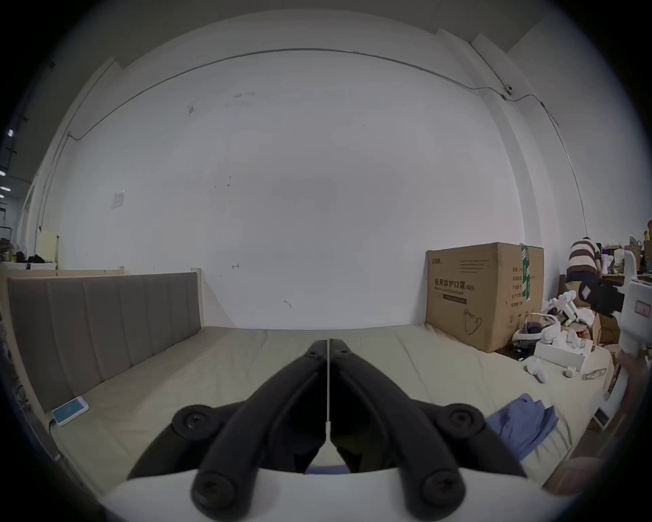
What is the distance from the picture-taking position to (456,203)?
1.256m

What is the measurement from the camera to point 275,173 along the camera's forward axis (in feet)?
3.787

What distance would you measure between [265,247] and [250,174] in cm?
51.6

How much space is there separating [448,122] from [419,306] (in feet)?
5.686

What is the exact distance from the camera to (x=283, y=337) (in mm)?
972

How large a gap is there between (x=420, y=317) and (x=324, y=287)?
705mm

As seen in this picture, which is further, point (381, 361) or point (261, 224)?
point (261, 224)

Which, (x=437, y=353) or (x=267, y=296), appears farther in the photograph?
(x=267, y=296)

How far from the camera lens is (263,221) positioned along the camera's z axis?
44.94 inches

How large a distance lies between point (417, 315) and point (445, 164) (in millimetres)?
1222

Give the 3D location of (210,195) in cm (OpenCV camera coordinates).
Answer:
(-79.1, -45.5, 111.6)

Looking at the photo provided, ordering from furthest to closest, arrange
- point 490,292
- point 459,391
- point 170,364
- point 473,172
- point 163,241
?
1. point 473,172
2. point 163,241
3. point 490,292
4. point 170,364
5. point 459,391

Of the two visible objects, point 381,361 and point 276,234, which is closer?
point 381,361

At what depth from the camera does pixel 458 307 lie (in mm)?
863

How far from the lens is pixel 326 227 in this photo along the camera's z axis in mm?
1171

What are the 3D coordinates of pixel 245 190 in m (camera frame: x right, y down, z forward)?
(-0.527, -0.466, 1.137)

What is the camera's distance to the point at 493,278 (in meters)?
0.632

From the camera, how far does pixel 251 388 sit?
1.625ft

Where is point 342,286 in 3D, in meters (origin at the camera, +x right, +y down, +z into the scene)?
(0.101, 0.150, 1.170)

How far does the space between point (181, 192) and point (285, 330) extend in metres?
1.233

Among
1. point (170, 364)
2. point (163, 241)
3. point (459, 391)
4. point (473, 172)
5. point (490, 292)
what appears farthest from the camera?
point (473, 172)

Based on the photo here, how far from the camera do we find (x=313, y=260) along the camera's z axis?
1.160m

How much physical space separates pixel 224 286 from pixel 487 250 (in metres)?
1.459
